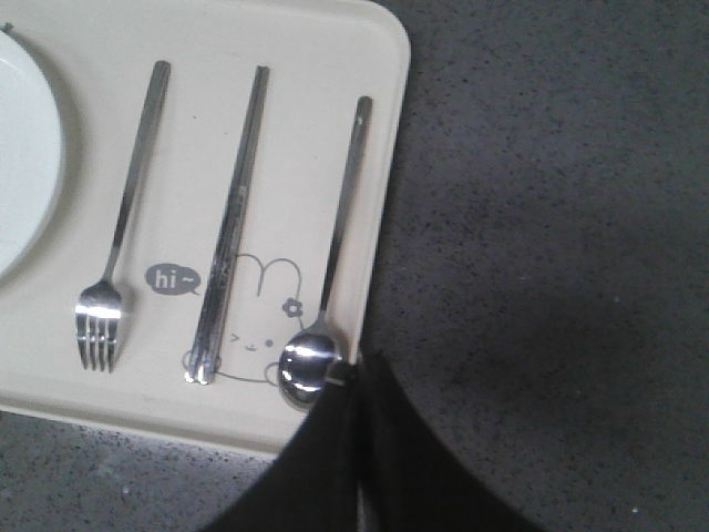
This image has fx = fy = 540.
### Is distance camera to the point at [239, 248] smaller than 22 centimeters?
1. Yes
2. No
2

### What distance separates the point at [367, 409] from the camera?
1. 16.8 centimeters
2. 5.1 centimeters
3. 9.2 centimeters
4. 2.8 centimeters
3

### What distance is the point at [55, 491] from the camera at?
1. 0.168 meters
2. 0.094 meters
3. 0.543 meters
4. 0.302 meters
4

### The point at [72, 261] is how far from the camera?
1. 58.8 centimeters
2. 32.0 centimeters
2

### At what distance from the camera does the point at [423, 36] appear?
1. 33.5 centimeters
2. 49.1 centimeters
1

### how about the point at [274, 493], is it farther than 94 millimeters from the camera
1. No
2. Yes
1

